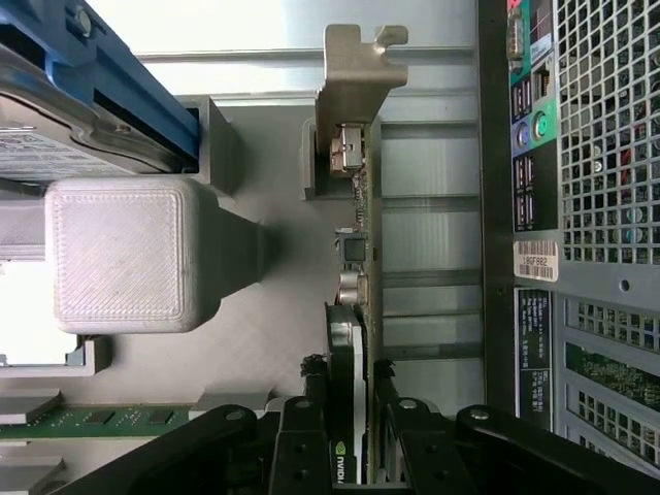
The photo places pixel (x=556, y=206) at a depth of 166 millimeters.
Of pixel (x=354, y=447) and pixel (x=174, y=219), the one in front from the camera's view is pixel (x=174, y=219).
Along the camera's viewing axis, pixel (x=220, y=457) is 91 millimeters out.
The offset in depth of pixel (x=394, y=215) relative to pixel (x=43, y=107) is 124 millimeters.
